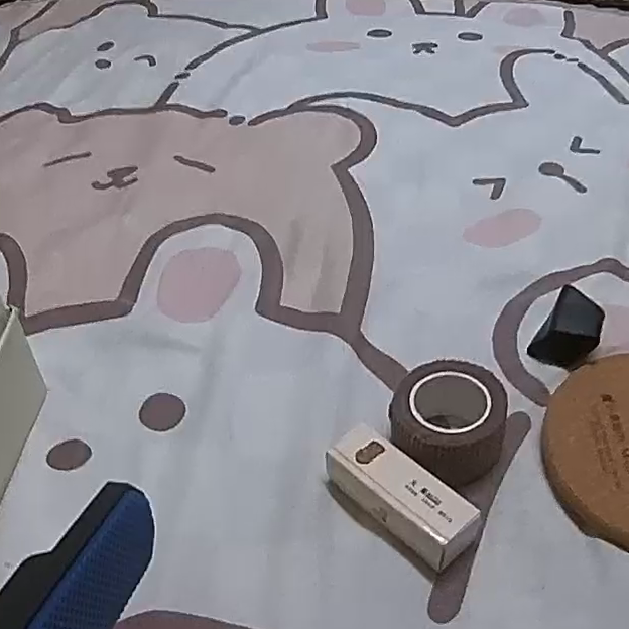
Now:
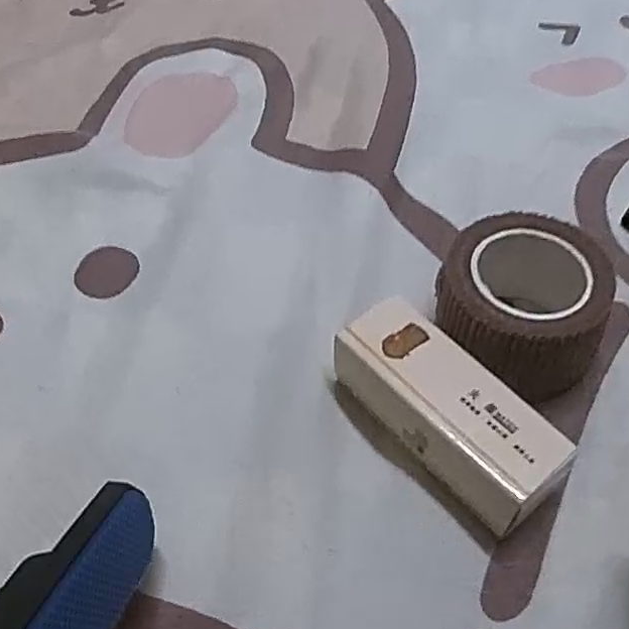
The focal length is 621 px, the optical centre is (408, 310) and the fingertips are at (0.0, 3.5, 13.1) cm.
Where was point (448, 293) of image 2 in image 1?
[395, 420]
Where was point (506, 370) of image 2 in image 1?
[435, 467]
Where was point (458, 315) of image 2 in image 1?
[402, 433]
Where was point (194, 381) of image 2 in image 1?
[234, 486]
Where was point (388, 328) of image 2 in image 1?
[358, 444]
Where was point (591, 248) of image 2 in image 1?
[491, 381]
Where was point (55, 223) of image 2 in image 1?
[115, 373]
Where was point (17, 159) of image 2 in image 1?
[76, 323]
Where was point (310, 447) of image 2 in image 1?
[314, 523]
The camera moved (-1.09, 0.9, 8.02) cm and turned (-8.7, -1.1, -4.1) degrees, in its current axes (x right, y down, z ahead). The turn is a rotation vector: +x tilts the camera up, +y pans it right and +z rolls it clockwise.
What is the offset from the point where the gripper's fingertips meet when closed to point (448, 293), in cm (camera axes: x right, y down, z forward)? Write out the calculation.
In image 1: (395, 420)
Lens distortion: small
Without the rotation = (395, 420) rotated by (8.7, 1.1, 4.1) degrees = (403, 324)
Parallax in x = 403 - 448 = -45 px
Pixels from centre = 403 - 408 = -5 px
Depth = (focal length * move right - pixels from centre * move ahead) / parallax = (621 * (-1.09) - (-5) * 8.02) / (-45) = (-676.89 - (-40.1)) / (-45) = -636.79 / (-45) = 14.2 cm
Right of the camera = (x - centre x) * depth / focal length = (448 - 408) * 14.2 / 621 = 0.9 cm
Down from the camera = (y - centre y) * depth / focal length = (293 - 310) * 14.2 / 621 = -0.4 cm
Offset = (right, down, depth) - fingertips = (0.9, -0.4, 14.2) - (0.0, 3.5, 13.1) = (0.9, -3.9, 1.1) cm
Between the fingers? no
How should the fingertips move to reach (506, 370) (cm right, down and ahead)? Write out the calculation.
In image 1: (435, 467)
Lens distortion: small
Without the rotation = (435, 467) rotated by (8.7, 1.1, 4.1) degrees = (438, 372)
Parallax in x = 438 - 506 = -68 px
Pixels from centre = 438 - 408 = 30 px
Depth = (focal length * move right - pixels from centre * move ahead) / parallax = (621 * (-1.09) - 30 * 8.02) / (-68) = (-676.89 - 240.6) / (-68) = -917.49 / (-68) = 13.5 cm
Right of the camera = (x - centre x) * depth / focal length = (506 - 408) * 13.5 / 621 = 2.1 cm
Down from the camera = (y - centre y) * depth / focal length = (370 - 310) * 13.5 / 621 = 1.3 cm
Offset = (right, down, depth) - fingertips = (2.1, 1.3, 13.5) - (0.0, 3.5, 13.1) = (2.1, -2.2, 0.4) cm
Between the fingers? no
